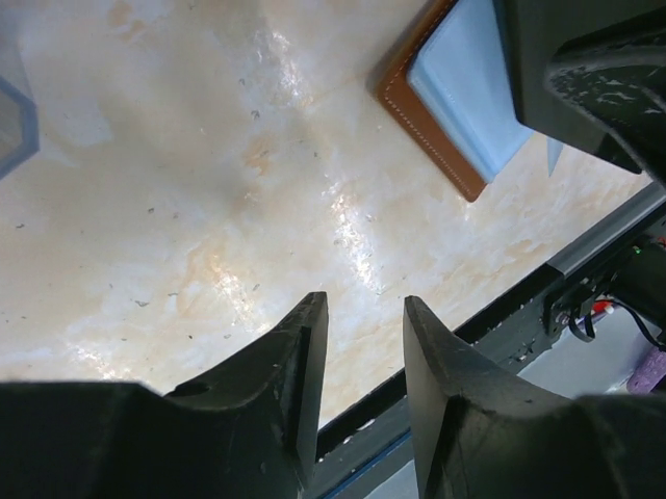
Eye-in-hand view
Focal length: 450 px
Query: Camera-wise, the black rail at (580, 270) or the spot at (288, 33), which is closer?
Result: spot at (288, 33)
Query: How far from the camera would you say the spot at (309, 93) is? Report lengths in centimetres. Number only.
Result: 16.0
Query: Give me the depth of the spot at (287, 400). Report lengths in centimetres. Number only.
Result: 7.9
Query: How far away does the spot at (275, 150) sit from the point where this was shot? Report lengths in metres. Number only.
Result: 0.166
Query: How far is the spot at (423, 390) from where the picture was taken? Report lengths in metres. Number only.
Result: 0.095
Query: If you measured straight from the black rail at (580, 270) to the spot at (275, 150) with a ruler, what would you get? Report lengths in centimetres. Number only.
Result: 32.5
